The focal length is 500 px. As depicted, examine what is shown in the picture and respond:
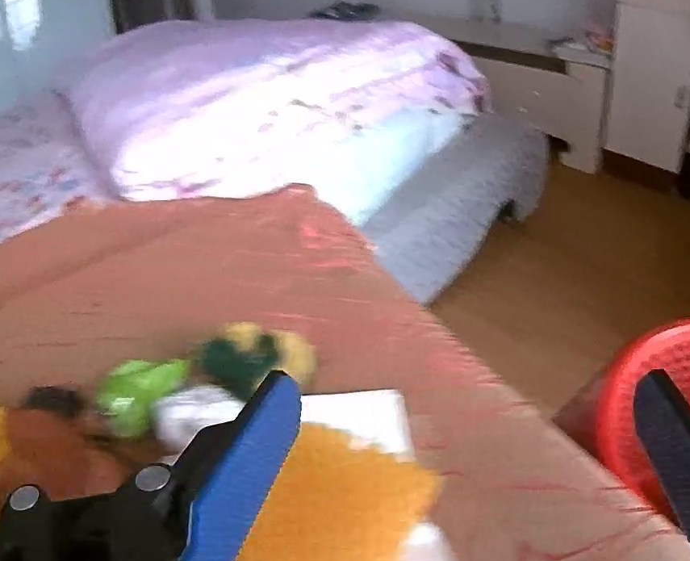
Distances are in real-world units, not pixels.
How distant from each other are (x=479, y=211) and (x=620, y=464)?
3.188ft

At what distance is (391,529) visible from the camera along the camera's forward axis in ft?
0.559

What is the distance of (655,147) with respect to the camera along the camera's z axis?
132.7cm

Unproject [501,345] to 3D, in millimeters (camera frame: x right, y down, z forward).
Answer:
(337, 144, 1043)

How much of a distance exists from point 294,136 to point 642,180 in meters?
1.213

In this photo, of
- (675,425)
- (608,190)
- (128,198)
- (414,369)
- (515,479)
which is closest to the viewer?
(675,425)

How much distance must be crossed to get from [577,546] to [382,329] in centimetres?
16.5

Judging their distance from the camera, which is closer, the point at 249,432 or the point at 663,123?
the point at 249,432

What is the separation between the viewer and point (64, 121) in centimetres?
136.7

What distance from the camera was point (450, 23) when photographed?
199.9 cm

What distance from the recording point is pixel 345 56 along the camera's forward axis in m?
0.941

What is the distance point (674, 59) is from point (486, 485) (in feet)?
4.807

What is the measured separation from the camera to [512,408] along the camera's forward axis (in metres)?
0.236

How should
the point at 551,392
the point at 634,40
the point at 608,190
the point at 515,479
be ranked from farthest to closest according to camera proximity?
the point at 608,190 > the point at 634,40 > the point at 551,392 > the point at 515,479

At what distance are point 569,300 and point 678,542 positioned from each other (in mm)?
1026

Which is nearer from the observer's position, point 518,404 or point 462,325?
point 518,404

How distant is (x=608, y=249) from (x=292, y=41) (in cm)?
99.0

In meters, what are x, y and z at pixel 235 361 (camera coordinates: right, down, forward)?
(-0.059, 0.042, 0.257)

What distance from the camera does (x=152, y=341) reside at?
0.318 metres

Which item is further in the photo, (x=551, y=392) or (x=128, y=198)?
(x=551, y=392)

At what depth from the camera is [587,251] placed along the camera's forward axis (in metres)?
1.229

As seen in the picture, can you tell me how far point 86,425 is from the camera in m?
0.195

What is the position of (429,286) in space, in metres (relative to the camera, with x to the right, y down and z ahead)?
(0.193, 0.015, 1.126)
